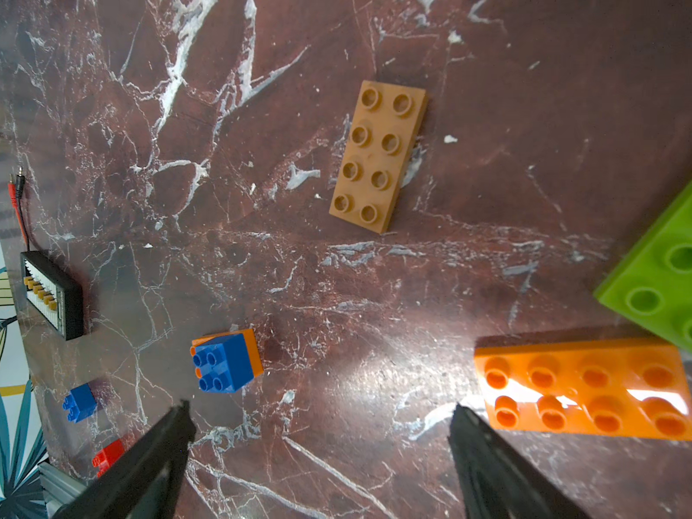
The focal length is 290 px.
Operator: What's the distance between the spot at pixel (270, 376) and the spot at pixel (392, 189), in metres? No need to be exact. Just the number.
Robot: 0.15
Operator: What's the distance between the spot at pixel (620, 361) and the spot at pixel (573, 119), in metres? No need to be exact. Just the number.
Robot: 0.09
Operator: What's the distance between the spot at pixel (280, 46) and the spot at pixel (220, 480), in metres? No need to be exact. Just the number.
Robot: 0.33
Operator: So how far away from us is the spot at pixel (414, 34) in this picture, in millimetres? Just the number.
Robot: 139
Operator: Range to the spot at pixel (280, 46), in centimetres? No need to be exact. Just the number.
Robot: 17
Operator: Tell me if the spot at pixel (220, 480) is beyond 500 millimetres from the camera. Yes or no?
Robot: no
